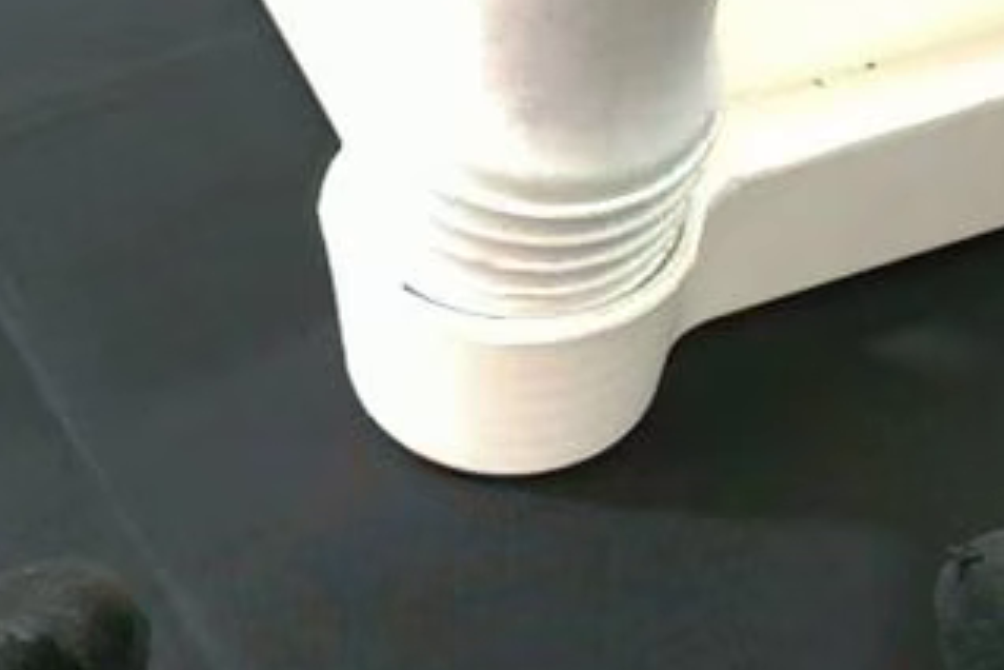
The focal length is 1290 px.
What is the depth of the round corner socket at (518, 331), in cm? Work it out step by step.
Physical size ≈ 4.7 cm
Edge pixels: (339, 301), (663, 356)
Size in pixels = √((663 - 339)² + (356 - 301)²) = 329 px
Depth = focal length · physical size / size in pixels = 1290 · 4.7 / 329 = 18.4 cm
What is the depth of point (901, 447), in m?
0.214
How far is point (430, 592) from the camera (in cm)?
19.6
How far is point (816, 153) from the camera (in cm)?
21.0
